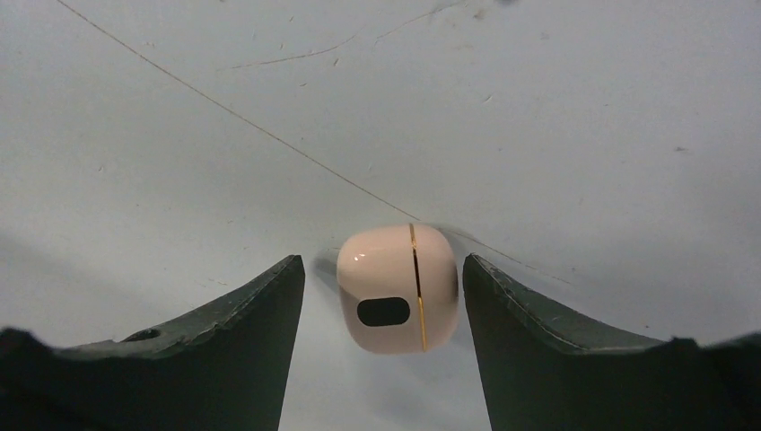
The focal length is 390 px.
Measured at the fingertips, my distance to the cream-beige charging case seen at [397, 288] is 17 mm.
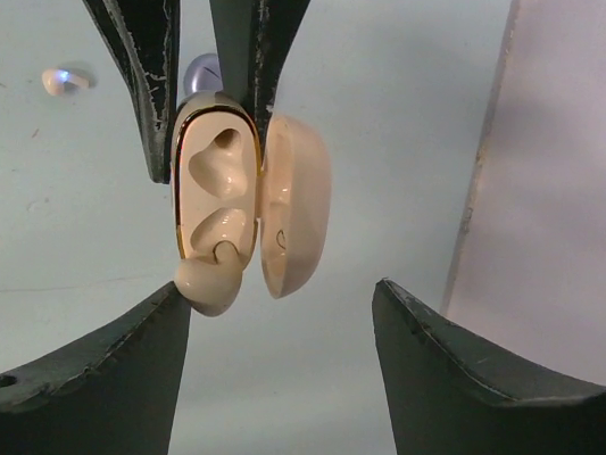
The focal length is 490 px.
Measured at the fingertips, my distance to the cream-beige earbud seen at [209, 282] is 27 mm.
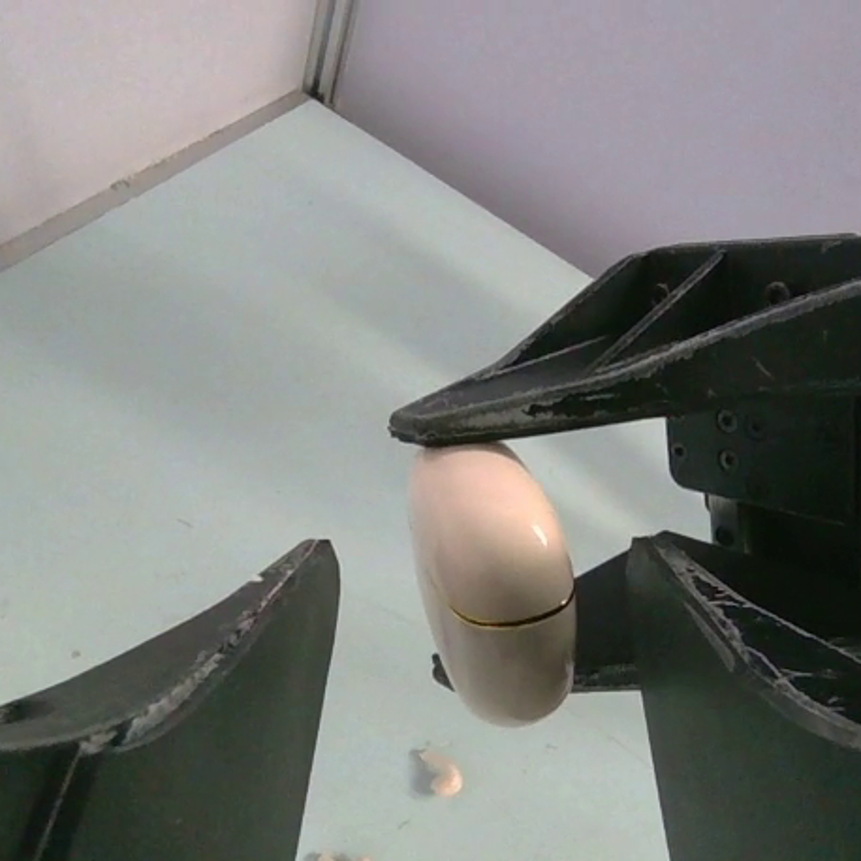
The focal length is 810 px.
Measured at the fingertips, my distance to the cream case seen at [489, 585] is 24 mm.
